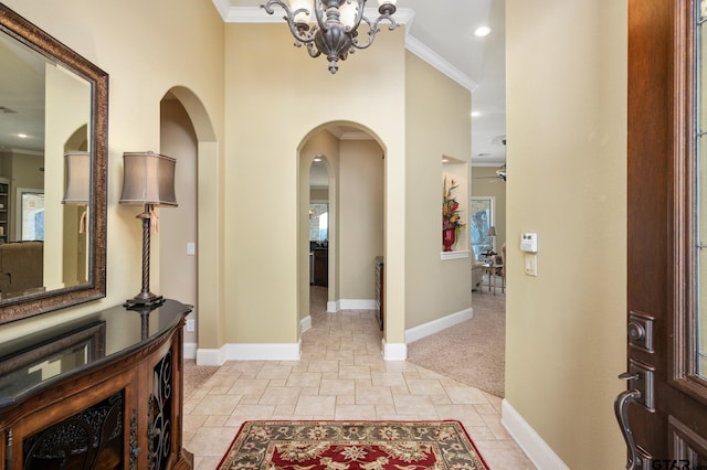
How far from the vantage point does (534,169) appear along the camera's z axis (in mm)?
1928

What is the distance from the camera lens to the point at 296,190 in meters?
3.38

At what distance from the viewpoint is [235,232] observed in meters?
3.37

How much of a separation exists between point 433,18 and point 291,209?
8.38ft

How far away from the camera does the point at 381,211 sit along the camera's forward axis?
5715mm

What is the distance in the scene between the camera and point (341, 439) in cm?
209

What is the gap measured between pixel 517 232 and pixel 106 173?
2.41m

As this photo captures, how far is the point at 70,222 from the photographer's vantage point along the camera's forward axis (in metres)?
1.50

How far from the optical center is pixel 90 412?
3.73 ft

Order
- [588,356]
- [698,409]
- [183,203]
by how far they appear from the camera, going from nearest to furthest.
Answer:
[698,409], [588,356], [183,203]

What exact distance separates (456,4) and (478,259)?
819cm

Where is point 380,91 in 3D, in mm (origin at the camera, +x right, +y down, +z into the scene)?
(278, -1483, 3338)

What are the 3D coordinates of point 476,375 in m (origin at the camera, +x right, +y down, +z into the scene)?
(1.16, 1.32, 3.05)

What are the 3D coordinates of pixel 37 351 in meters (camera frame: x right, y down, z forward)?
(-1.09, 0.40, 1.11)

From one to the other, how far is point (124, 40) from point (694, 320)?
271 centimetres

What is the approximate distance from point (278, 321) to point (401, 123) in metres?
2.42

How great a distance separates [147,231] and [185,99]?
155cm

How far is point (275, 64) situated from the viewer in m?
3.36

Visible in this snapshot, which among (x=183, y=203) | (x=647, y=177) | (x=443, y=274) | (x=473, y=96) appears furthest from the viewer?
(x=473, y=96)

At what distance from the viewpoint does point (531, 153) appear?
1.94m

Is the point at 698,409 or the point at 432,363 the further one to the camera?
the point at 432,363

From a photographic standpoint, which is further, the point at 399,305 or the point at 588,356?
the point at 399,305
